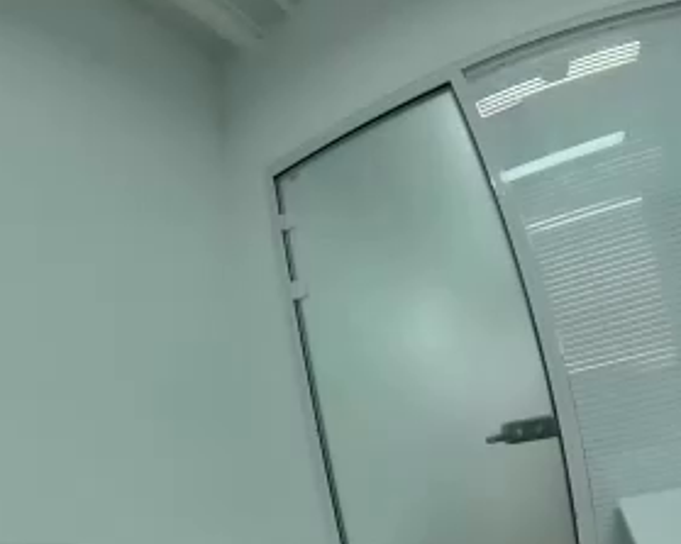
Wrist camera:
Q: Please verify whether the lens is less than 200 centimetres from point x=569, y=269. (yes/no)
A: yes
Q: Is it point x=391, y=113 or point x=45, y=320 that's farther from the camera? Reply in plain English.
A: Point x=391, y=113 lies farther out.
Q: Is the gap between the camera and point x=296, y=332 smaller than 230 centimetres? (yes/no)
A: yes
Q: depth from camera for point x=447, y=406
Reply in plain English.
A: 111.6 centimetres.
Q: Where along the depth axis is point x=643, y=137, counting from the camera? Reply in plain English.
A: Its depth is about 100.0 centimetres.
